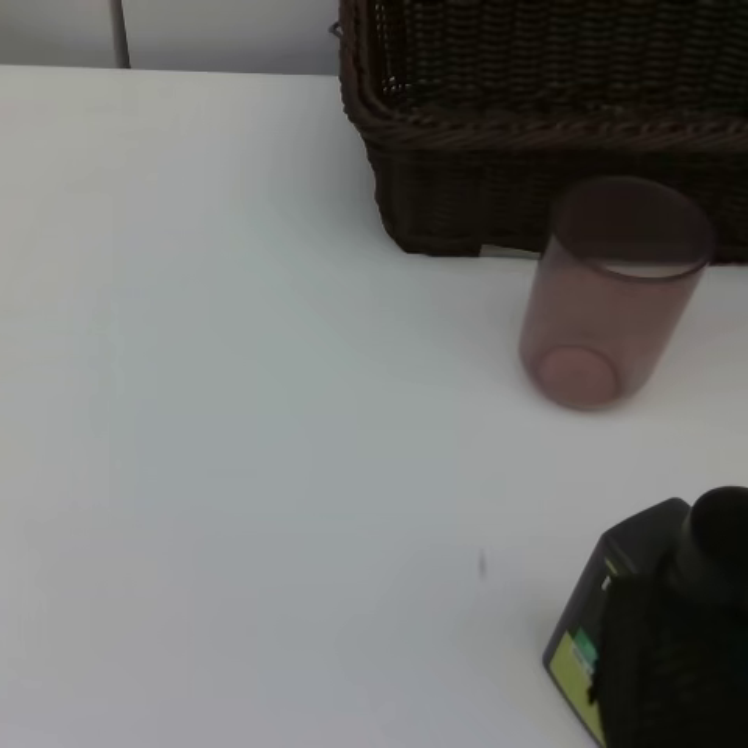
Tell me whether the jaws would still fall short of the cup once pushed 560 mm along their axis. Answer yes or no.
=> no
Compute the distance along the gripper's forward axis from the finger tips to the pump bottle. (in millimeters)
=> 152 mm
Please report the distance between the fingertips and the dark basket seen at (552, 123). (in millimeters)
=> 383 mm
distance left right from fingers to the cup in millimeters?
=> right by 140 mm
